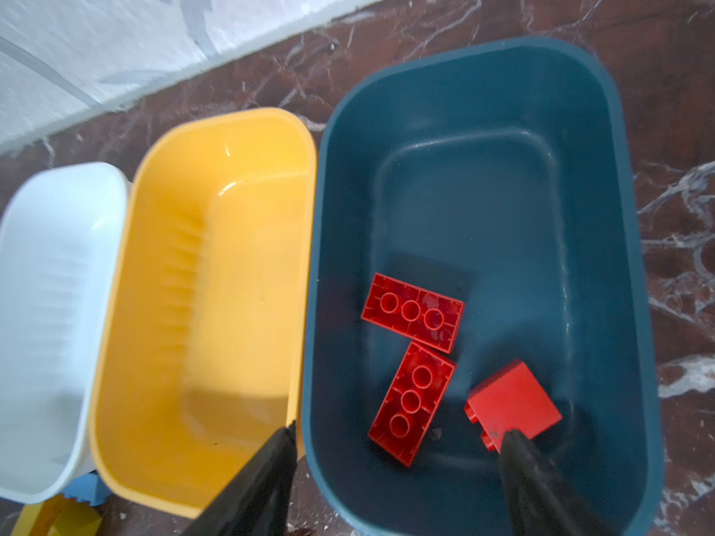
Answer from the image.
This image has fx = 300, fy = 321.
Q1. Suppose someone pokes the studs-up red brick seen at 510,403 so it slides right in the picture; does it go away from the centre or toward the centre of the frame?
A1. away from the centre

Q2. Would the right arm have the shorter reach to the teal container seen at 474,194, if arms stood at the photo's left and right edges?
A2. yes

